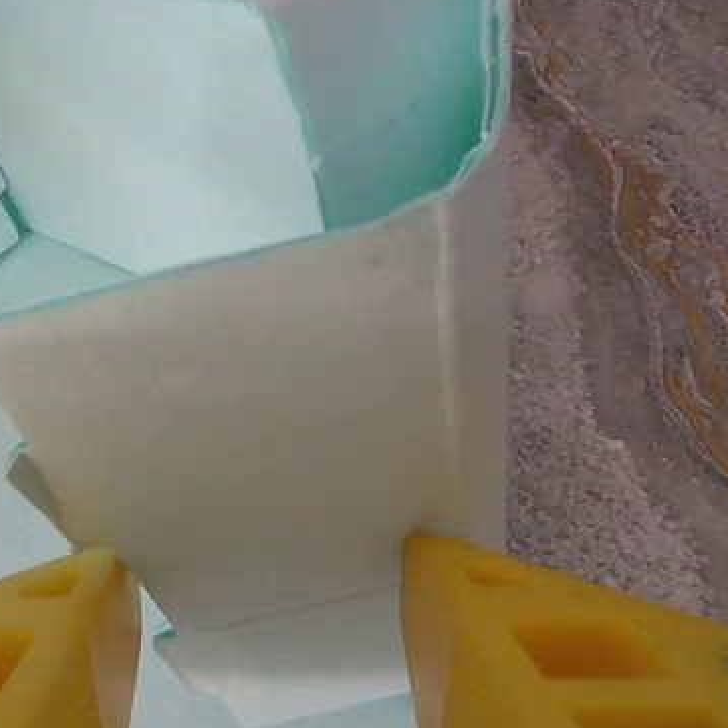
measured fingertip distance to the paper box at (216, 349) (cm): 3.4
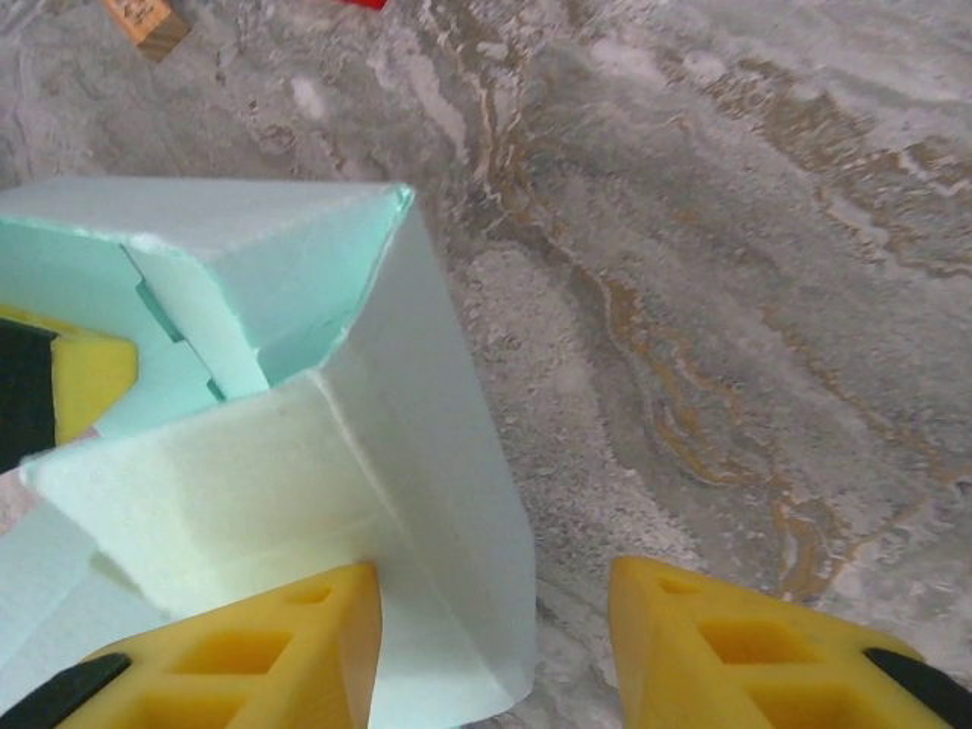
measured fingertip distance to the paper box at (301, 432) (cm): 4.0
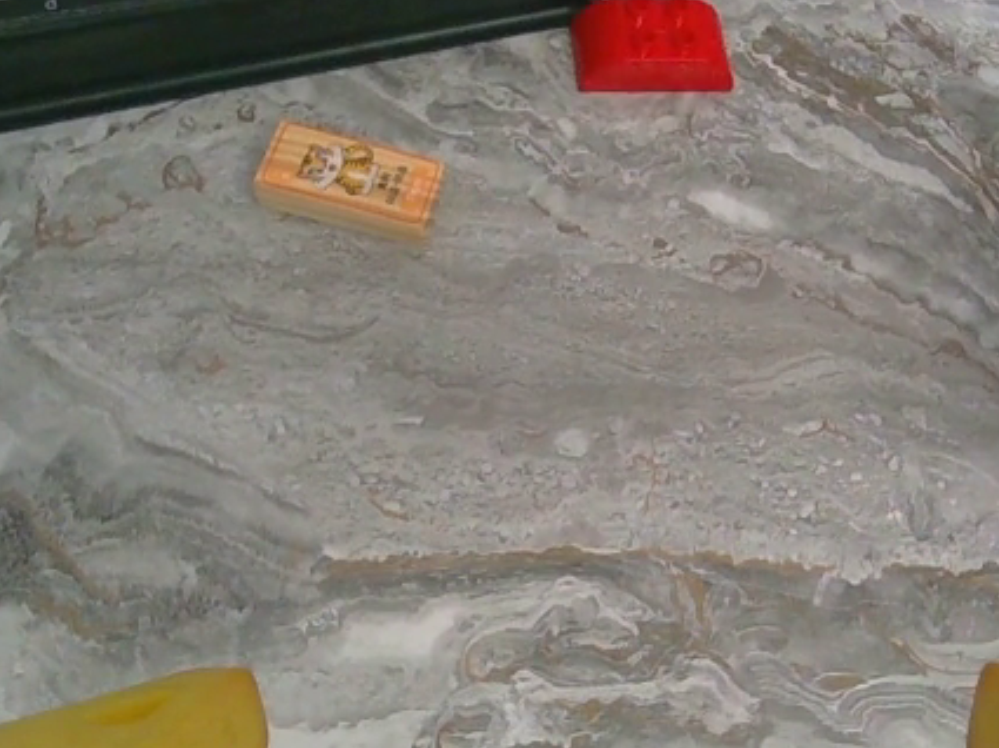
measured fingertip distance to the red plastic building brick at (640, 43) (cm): 31.2
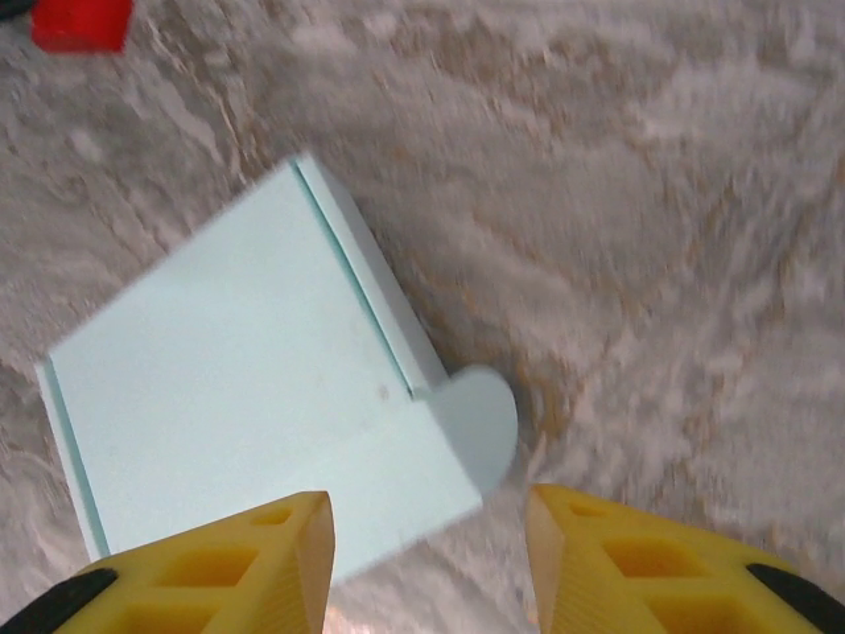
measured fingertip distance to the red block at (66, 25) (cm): 34.1
